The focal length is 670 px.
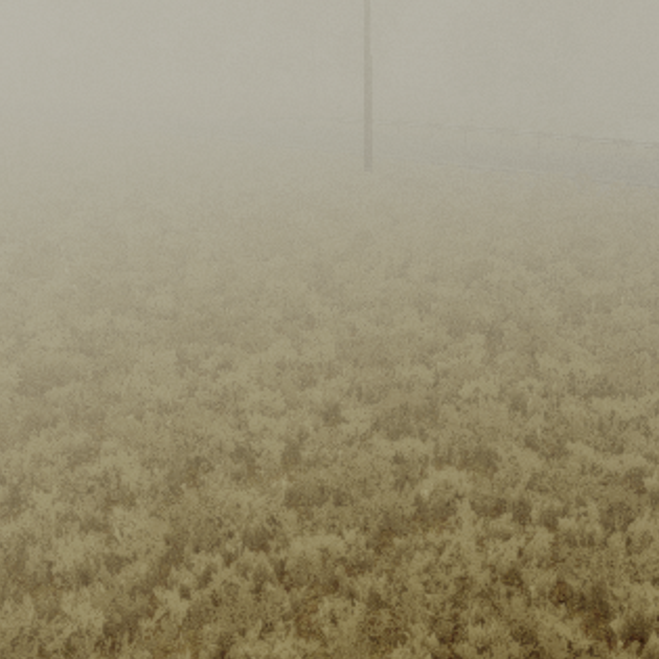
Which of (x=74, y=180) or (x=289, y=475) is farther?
(x=74, y=180)

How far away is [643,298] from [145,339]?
31.0ft

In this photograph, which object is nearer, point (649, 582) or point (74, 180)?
point (649, 582)

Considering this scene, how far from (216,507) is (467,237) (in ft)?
36.2

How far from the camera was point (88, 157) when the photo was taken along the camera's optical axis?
87.2 ft

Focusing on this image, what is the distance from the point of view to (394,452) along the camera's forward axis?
7878mm

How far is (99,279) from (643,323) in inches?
409

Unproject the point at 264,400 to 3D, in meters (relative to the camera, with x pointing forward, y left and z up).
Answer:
(9.06, 0.77, -0.93)

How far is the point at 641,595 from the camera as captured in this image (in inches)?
220

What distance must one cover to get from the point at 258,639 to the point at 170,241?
37.4ft

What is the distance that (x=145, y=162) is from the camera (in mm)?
25606

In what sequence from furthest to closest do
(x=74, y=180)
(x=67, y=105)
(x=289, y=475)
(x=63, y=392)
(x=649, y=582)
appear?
(x=67, y=105)
(x=74, y=180)
(x=63, y=392)
(x=289, y=475)
(x=649, y=582)

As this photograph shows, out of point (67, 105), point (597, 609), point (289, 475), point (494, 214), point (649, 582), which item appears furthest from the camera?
point (67, 105)

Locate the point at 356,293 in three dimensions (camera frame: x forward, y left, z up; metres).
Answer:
(12.80, -0.60, 0.68)

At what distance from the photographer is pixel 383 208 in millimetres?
18936

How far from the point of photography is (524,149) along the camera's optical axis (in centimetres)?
3199

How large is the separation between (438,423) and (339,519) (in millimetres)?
2831

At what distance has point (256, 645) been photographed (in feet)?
18.3

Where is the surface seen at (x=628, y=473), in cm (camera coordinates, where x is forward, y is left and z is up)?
(767, -367, -177)

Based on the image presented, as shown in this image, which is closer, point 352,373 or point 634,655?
point 634,655

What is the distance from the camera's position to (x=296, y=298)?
12774mm

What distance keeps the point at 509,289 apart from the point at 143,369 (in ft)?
21.8
